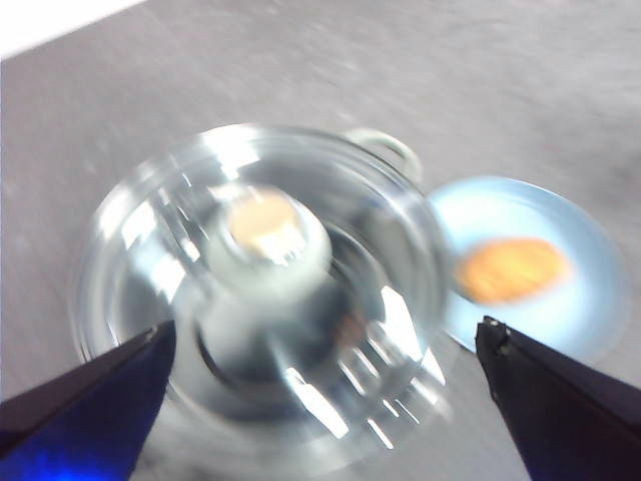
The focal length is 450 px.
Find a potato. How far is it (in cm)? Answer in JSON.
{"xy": [511, 269], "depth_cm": 41.4}
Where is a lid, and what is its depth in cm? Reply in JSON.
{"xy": [150, 251], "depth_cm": 33.3}
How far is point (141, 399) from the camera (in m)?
0.110
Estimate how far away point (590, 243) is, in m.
0.460
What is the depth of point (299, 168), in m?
0.358
